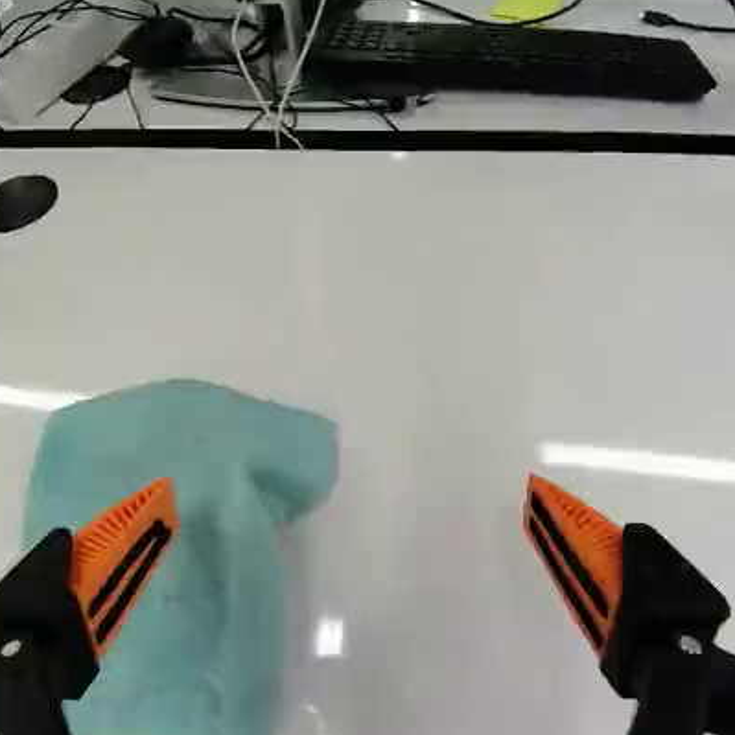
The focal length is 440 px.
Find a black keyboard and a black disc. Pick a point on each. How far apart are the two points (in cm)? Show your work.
Black keyboard: pixel (361, 56), depth ≈ 47.9 cm
Black disc: pixel (15, 203), depth ≈ 43.6 cm
Gap in the image plane ≈ 39.2 cm
Depth gap = 47.9 - 43.6 = 4.3 cm
Straight-line distance = √(gap in the image plane² + depth gap²) = √(39.2² + 4.3²) = 39.4 cm
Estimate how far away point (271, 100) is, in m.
0.486
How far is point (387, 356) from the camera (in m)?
0.327
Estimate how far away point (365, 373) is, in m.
0.321
